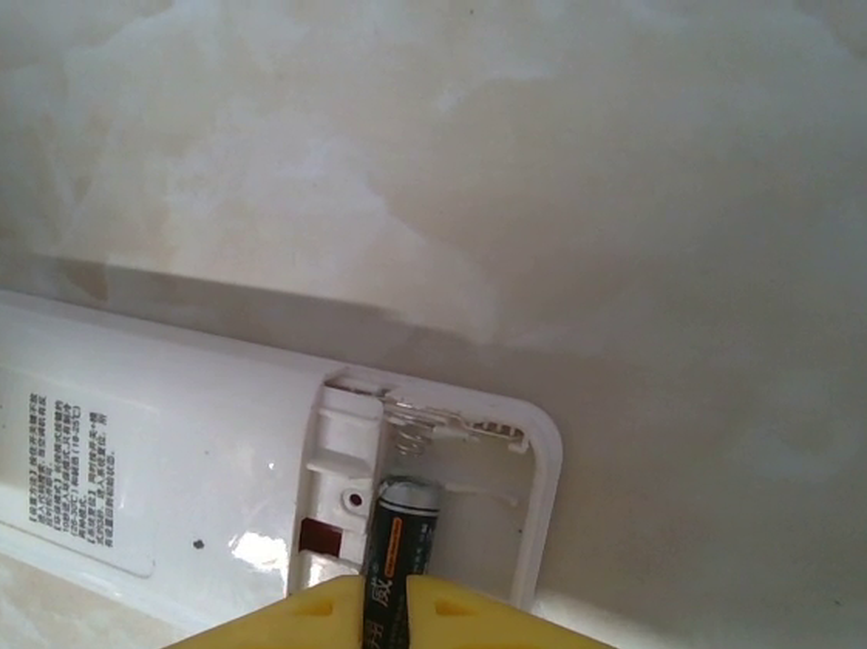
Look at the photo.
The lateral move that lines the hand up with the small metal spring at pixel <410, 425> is 0.4 centimeters right.
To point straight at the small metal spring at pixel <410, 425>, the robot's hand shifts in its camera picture up.
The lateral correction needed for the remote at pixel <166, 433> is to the left.
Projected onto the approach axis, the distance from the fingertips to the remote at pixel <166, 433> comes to 1.8 centimeters.
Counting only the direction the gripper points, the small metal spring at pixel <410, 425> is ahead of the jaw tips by 1.3 centimeters.
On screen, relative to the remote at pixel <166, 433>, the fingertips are lower.
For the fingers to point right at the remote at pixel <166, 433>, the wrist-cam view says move up.
